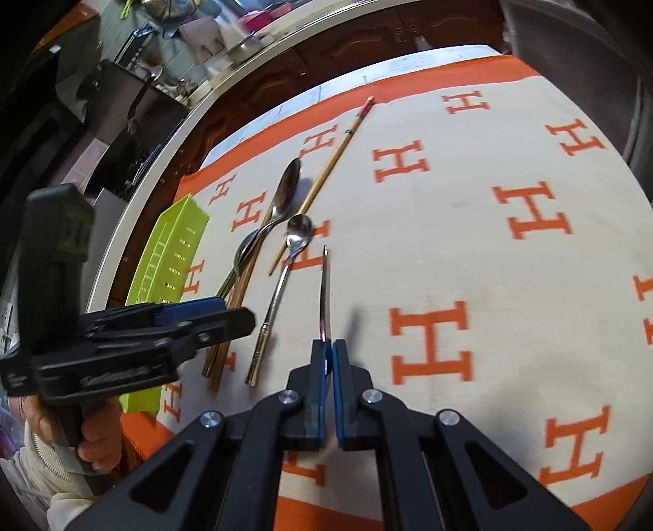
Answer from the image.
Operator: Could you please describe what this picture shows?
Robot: A gripper reaches over a table covered with a white and orange H-patterned cloth, where spoons and chopsticks lie near a green basket, with a second gripper at the left and a kitchen counter in the background.
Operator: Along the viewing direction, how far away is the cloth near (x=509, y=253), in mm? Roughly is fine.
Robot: 120 millimeters
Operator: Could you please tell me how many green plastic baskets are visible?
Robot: One basket
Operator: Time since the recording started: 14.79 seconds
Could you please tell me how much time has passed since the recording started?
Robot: 14.79 seconds have passed since the recording started.
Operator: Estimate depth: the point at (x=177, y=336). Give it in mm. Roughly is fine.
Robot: 103 millimeters
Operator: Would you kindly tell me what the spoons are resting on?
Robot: The spoons are resting on a white tablecloth with orange H letters and an orange border.
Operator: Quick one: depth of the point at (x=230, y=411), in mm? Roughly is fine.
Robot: 174 millimeters
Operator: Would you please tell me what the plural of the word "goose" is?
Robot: Geese
